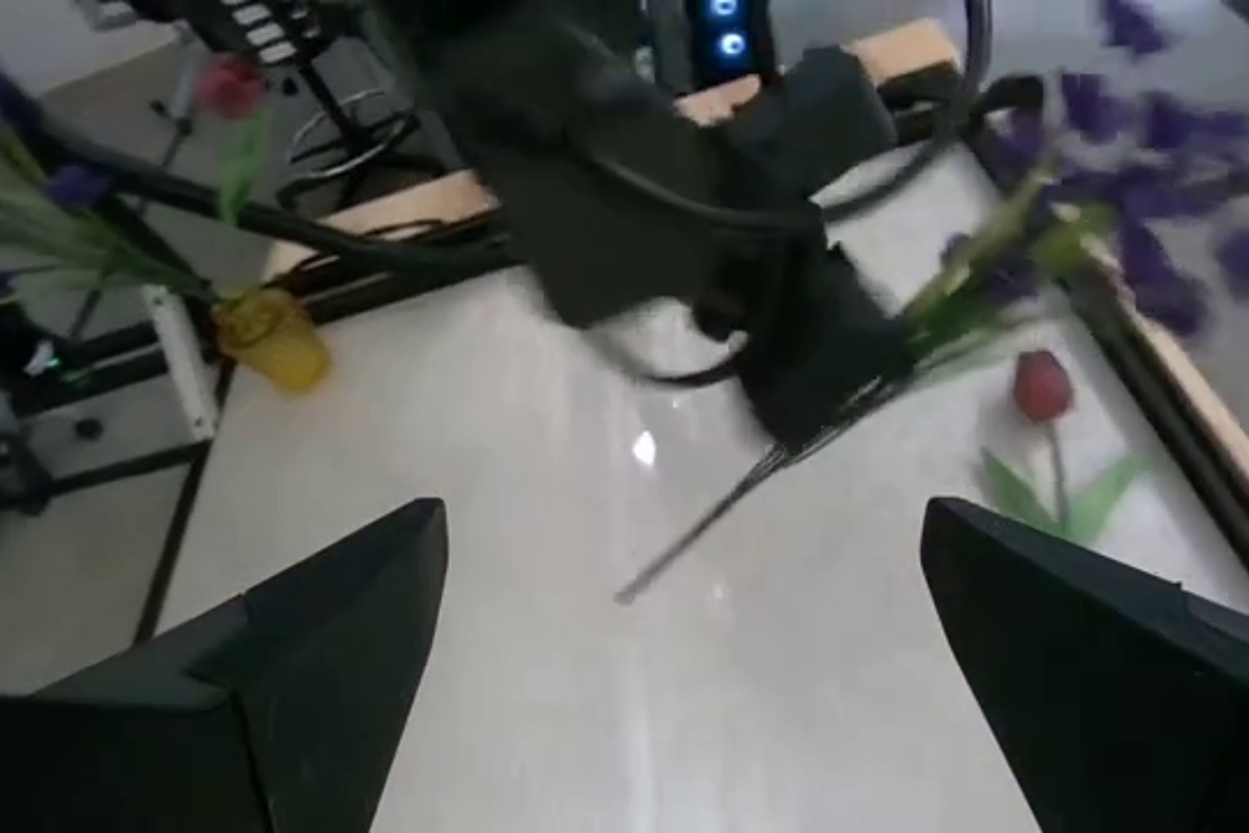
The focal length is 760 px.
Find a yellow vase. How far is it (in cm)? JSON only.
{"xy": [269, 334], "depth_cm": 67.9}
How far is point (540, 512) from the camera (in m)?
0.547
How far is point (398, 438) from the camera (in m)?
0.636
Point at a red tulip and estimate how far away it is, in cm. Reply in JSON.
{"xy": [1044, 385], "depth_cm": 45.9}
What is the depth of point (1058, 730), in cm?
8.1
